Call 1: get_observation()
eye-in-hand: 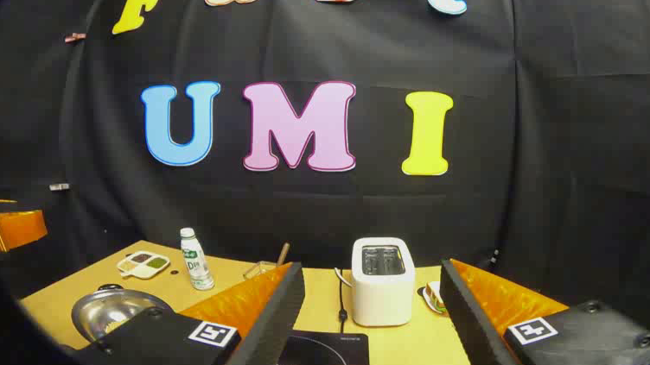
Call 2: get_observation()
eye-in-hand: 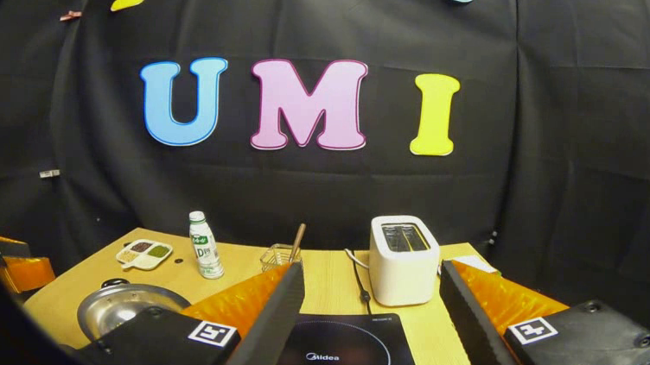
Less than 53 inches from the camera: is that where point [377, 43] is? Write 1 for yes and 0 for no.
1
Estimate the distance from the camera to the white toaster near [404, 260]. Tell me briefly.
About 19.2 inches.
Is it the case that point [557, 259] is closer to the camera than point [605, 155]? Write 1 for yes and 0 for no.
0
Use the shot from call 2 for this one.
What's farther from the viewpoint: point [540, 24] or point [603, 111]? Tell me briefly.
It's point [540, 24].
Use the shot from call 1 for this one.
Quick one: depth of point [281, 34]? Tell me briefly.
The depth is 32.0 inches.
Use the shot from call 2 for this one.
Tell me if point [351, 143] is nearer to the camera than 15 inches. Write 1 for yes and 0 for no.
0
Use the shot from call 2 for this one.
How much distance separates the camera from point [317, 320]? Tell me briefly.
That's 18.3 inches.
